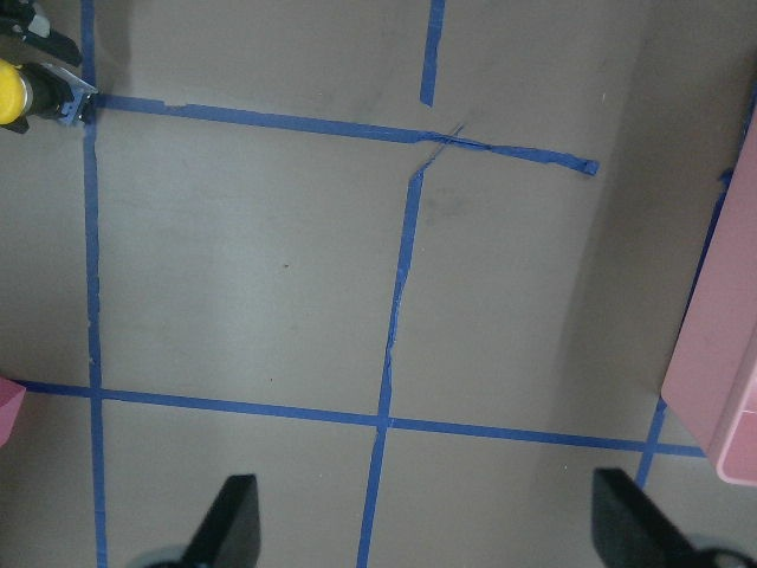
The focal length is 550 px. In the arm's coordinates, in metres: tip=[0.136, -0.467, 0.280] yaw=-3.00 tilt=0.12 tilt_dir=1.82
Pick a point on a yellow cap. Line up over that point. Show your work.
Yellow cap: pixel (12, 85)
Going straight down, the gripper lands at: (393, 280)
Offset right in the picture ≈ -0.222 m
Offset up in the picture ≈ 0.143 m
Picture right, in the arm's axes = (cos(yaw), sin(yaw)) = (cos(-3.00), sin(-3.00)) = (-0.990, -0.141)
Picture up, in the arm's axes = (-sin(yaw), cos(yaw)) = (0.141, -0.990)
Move = offset right × picture right + offset up × picture up = -0.222 × (-0.990, -0.141) + 0.143 × (0.141, -0.990) = (0.240, -0.110) m
New position = tip + move = (0.136, -0.467) + (0.240, -0.110) = (0.376, -0.577) m
Distance to move = √(0.240² + (-0.110)²) = 0.264 m
Already lined up (within 0.02 m)? 0.264 ≥ 0.02, so no
